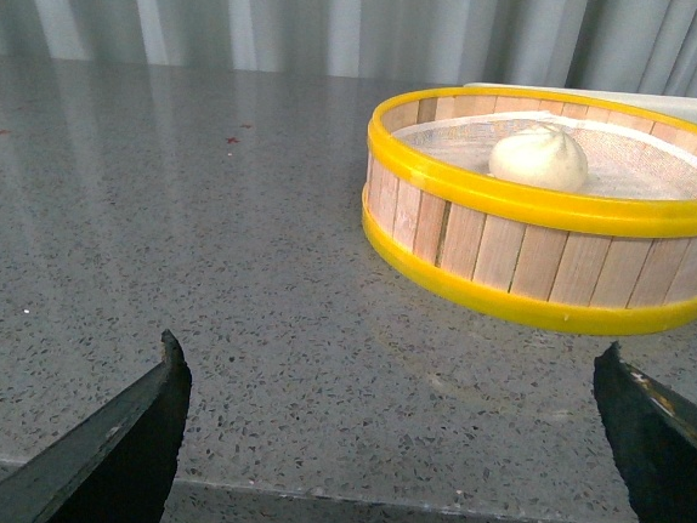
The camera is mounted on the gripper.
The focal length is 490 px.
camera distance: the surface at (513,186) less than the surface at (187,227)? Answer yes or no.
Yes.
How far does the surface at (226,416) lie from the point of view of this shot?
Approximately 7.0 in.
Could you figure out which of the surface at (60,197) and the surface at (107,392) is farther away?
The surface at (60,197).
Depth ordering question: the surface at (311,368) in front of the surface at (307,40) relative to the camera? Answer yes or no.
Yes.
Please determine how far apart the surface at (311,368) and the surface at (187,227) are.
Approximately 5.9 in.
